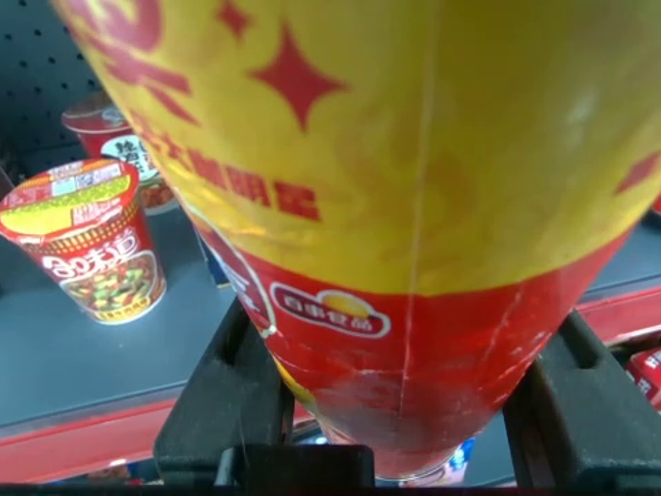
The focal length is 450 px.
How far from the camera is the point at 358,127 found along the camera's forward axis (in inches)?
1.32

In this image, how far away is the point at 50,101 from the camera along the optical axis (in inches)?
17.65

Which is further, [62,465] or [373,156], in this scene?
[62,465]

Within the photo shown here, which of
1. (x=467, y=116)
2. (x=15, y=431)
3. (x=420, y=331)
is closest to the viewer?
(x=467, y=116)

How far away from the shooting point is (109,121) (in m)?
0.40

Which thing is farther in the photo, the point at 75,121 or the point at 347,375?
the point at 75,121

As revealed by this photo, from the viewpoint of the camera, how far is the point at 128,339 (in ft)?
1.16

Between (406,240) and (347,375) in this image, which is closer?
(406,240)

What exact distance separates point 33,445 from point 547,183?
14.96 inches

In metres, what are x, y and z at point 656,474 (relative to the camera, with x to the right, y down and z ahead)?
(0.047, 0.033, 0.062)

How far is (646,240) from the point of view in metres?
0.40

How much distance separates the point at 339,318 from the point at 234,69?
1.22 inches

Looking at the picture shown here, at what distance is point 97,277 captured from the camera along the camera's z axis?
322mm

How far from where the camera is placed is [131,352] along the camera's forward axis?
13.51 inches

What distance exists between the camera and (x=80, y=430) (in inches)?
12.39

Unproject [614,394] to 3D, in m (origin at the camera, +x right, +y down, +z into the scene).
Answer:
(0.048, 0.025, 0.072)

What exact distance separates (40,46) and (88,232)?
0.23 metres

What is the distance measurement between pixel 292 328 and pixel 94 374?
32.8cm

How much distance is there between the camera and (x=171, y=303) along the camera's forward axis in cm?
37.7

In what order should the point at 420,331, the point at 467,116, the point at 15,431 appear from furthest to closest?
1. the point at 15,431
2. the point at 420,331
3. the point at 467,116

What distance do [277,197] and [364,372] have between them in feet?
0.11

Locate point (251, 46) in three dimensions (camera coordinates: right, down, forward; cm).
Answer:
(-0.5, -1.4, 3.2)
